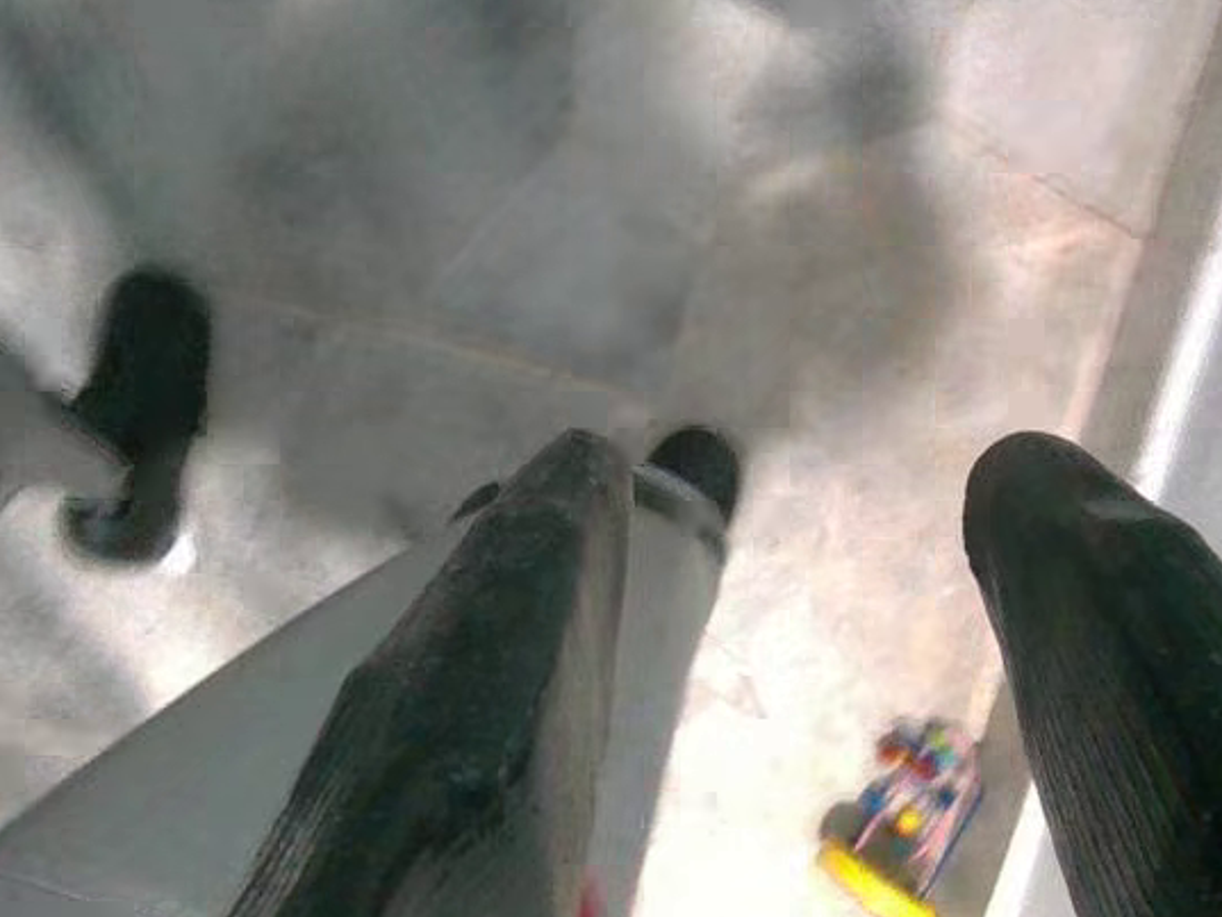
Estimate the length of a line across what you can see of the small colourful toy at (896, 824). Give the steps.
Physical size ≈ 12.8 cm
Edges: (868, 907), (933, 719)
Size in the image = sqrt((933 - 868)^2 + (907 - 719)^2) = 199 px
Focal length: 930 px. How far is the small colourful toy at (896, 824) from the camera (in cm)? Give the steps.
Distance from the camera = focal length * physical size / size in the image = 930 * 12.8 / 199 = 59.8 cm
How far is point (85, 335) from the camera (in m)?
0.613
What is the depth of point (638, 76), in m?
0.619
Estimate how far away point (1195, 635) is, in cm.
6.4
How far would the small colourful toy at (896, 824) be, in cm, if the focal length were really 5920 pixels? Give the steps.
Distance from the camera = focal length * physical size / size in the image = 5920 * 12.8 / 199 = 380.8 cm
